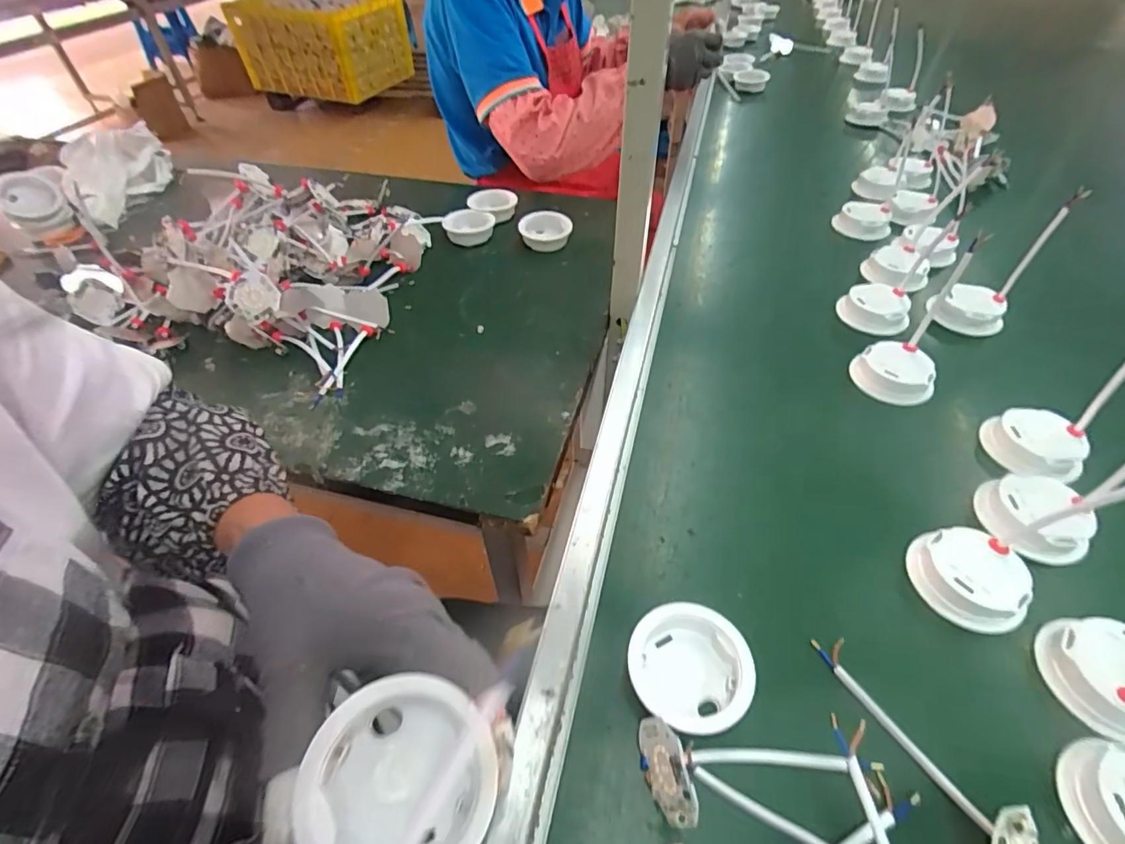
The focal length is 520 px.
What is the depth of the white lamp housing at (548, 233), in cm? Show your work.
Edges: (517, 228), (573, 228)
Actual size: about 7.8 cm
Size in pixels = 573 - 517 = 56 px
Distance from the camera = focal length * actual size / size in pixels = 520 * 7.8 / 56 = 72.4 cm
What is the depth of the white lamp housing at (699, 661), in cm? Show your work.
Edges: (691, 602), (691, 735)
Actual size: about 8.1 cm
Size in pixels = 735 - 602 = 133 px
Distance from the camera = focal length * actual size / size in pixels = 520 * 8.1 / 133 = 31.7 cm
